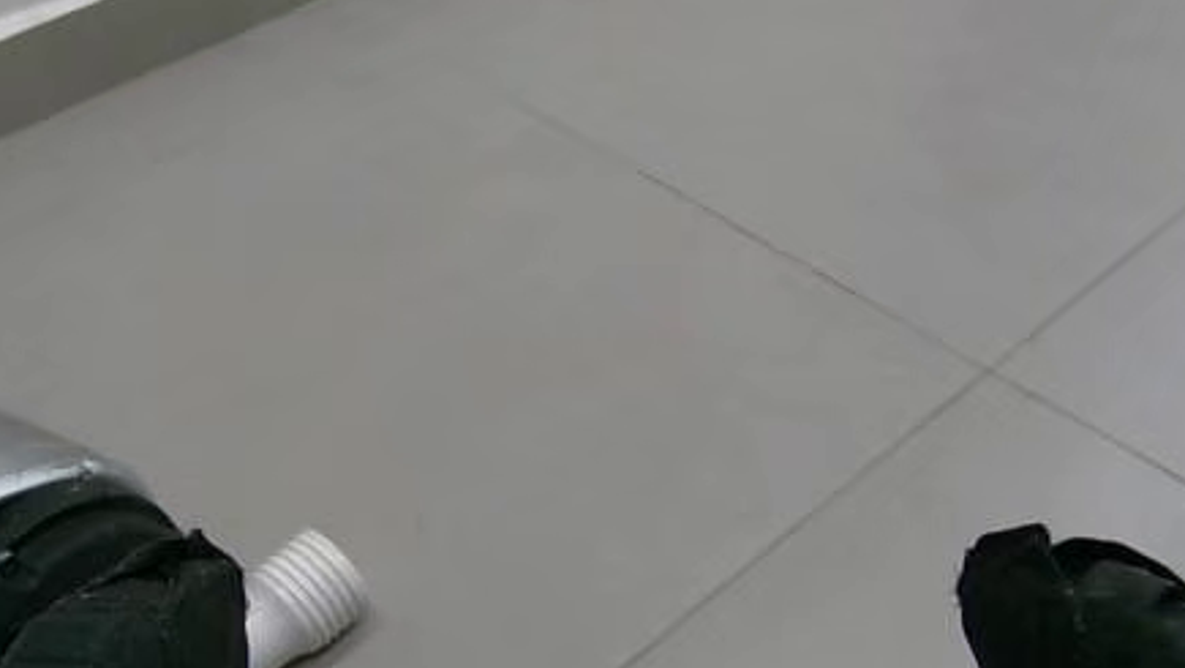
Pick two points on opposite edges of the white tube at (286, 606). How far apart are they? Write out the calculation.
Actual span ≈ 5.2 cm
Opposite edges: (258, 567), (319, 651)
Apparent span = √((319 - 258)² + (651 - 567)²) = 104 px
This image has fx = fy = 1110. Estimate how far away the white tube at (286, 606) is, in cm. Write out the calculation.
Distance from the camera = focal length · actual span / apparent span = 1110 · 5.2 / 104 = 55.5 cm
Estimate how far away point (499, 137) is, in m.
0.84
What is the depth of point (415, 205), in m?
0.80
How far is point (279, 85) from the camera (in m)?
0.91
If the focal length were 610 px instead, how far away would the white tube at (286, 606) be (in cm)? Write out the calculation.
Distance from the camera = focal length · actual span / apparent span = 610 · 5.2 / 104 = 30.5 cm
